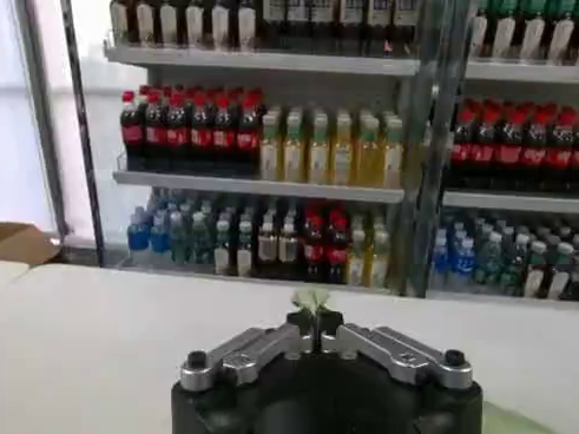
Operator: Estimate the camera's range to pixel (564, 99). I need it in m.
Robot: 1.338
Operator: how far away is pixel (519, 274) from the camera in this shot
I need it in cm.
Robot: 121.7
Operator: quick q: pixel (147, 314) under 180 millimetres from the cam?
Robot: Nope
